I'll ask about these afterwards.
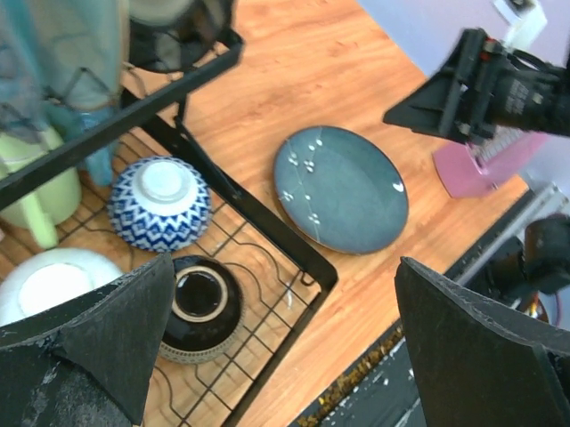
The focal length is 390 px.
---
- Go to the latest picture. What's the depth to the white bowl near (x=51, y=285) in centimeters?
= 31.4
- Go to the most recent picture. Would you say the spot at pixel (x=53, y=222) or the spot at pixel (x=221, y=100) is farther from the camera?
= spot at pixel (x=221, y=100)
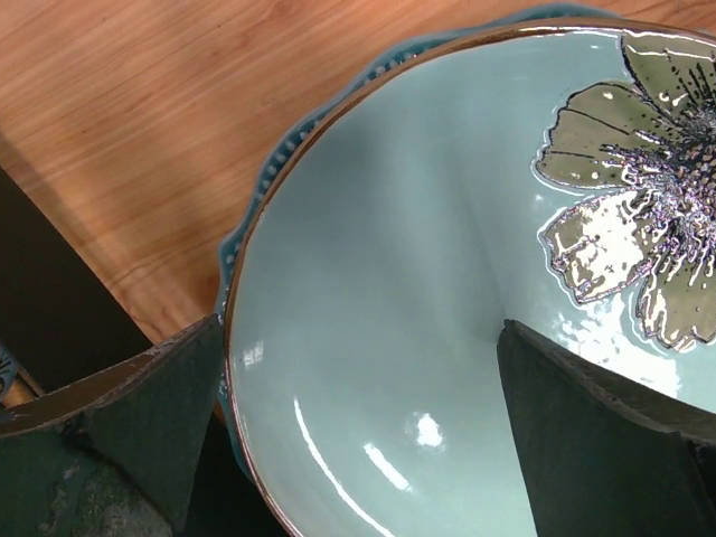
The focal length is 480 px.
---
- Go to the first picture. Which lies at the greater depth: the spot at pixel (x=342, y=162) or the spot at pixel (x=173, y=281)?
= spot at pixel (x=342, y=162)
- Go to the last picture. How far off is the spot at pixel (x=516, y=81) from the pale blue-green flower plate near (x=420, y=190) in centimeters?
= 3.8
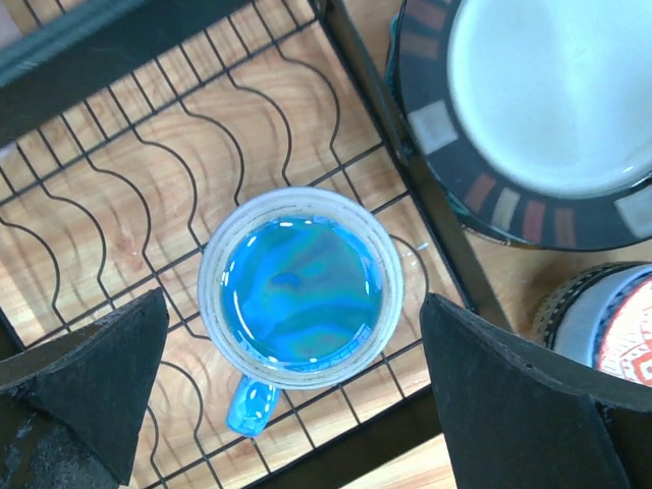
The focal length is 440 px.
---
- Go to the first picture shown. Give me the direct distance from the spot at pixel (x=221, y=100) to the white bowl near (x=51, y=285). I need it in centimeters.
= 36.9
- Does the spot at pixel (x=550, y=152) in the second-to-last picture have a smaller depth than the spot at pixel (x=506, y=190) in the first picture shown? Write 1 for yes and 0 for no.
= 1
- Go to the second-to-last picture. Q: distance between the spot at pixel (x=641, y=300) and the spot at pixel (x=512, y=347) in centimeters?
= 4.4
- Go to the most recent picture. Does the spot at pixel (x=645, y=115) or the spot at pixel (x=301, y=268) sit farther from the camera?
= spot at pixel (x=645, y=115)
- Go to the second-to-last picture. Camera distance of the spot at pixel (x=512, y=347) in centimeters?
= 13.4
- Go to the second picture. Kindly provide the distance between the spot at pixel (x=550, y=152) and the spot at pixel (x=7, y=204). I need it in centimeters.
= 18.1
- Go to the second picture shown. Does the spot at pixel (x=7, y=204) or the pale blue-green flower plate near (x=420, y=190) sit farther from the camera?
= spot at pixel (x=7, y=204)
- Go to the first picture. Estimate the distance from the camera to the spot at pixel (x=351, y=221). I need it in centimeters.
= 54.7
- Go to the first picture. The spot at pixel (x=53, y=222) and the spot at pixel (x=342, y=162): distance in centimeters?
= 39.3
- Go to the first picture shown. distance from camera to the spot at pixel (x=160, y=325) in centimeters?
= 13.2
